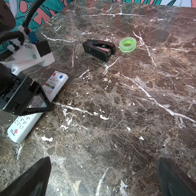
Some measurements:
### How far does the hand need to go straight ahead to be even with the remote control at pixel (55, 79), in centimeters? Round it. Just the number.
23

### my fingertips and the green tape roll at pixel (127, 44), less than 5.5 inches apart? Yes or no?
No.

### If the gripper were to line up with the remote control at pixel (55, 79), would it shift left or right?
left

